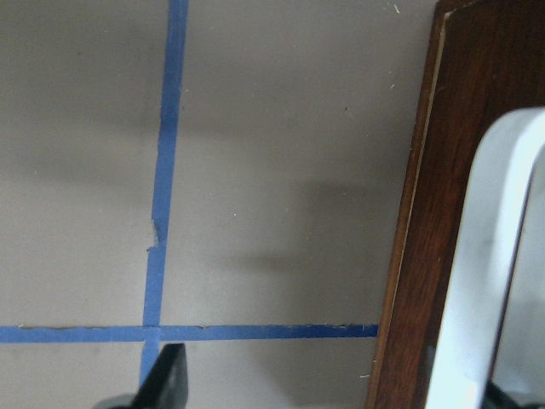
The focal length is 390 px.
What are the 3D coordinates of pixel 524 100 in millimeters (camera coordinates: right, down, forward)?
(122, -50, 193)

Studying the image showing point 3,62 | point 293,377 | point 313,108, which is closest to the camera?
point 3,62

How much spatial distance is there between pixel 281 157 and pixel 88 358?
0.168 metres

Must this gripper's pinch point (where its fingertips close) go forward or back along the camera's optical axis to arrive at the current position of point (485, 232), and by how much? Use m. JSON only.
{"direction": "back", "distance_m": 0.021}

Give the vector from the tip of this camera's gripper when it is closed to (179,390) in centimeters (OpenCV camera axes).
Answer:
(-4.4, 0.4, -2.6)

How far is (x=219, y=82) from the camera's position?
230 mm

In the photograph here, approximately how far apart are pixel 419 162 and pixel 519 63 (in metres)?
0.082

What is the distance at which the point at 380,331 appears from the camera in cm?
28.5

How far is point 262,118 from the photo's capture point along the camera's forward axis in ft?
0.790

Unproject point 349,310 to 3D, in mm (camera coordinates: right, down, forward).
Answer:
(52, 78, 282)

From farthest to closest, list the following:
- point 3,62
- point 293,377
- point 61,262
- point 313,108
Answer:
point 293,377 > point 313,108 > point 61,262 > point 3,62

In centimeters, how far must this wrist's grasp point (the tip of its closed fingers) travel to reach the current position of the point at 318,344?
12.8

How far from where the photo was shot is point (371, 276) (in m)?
0.283

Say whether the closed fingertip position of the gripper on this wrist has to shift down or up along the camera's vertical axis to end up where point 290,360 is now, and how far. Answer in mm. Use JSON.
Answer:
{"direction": "down", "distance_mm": 51}

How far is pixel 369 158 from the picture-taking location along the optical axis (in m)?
0.267

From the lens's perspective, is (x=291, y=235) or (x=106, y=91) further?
(x=291, y=235)

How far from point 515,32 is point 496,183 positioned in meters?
0.111

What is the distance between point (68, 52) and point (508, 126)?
0.209 meters

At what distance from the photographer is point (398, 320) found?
0.266 m

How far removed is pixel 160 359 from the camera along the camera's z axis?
131mm

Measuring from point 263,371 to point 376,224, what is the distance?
0.128m

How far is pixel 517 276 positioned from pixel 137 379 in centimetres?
21.8

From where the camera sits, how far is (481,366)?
0.122 meters

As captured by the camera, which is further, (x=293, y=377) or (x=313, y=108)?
(x=293, y=377)

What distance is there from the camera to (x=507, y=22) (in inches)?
8.12

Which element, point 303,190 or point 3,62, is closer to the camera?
point 3,62

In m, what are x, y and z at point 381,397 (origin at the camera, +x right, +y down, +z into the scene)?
(0.073, 0.137, 0.276)
